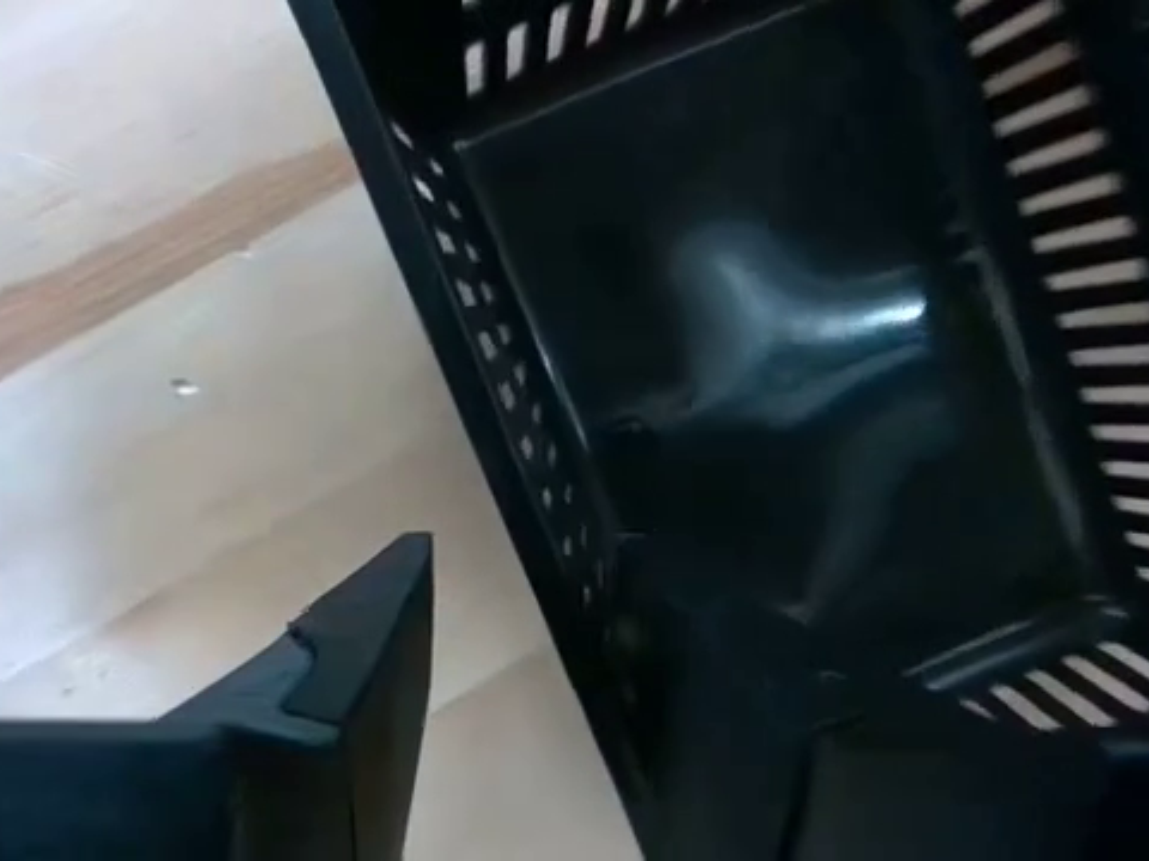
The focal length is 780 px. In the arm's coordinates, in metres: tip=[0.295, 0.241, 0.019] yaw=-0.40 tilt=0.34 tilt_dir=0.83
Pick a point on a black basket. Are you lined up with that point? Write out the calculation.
Black basket: pixel (805, 237)
Going straight down, the gripper lands at: (501, 535)
Offset right in the picture ≈ 0.057 m
Offset up in the picture ≈ 0.056 m
Picture right, in the arm's axes = (cos(yaw), sin(yaw)) = (cos(-0.40), sin(-0.40)) = (0.921, -0.389)
Picture up, in the arm's axes = (-sin(yaw), cos(yaw)) = (0.389, 0.921)
Move = offset right * picture right + offset up * picture up = 0.057 * (0.921, -0.389) + 0.056 * (0.389, 0.921) = (0.074, 0.029) m
Goal = tip + move = (0.295, 0.241) + (0.074, 0.029) = (0.369, 0.270) m
Distance to move = sqrt(0.074^2 + 0.029^2) = 0.079 m
Lined up (within 0.02 m)? 0.079 >= 0.02, so no
